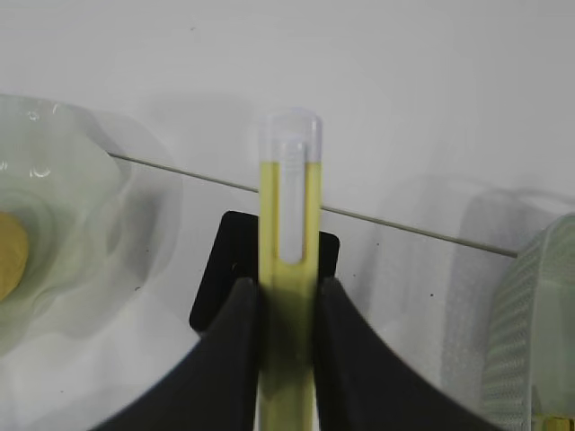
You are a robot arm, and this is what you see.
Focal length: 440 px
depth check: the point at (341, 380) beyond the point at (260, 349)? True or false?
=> false
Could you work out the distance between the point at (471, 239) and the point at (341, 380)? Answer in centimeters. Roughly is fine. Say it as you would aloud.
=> thirty-five centimetres
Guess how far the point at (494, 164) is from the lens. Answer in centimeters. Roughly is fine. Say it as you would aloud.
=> forty-two centimetres
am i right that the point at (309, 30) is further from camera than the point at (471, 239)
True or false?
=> true
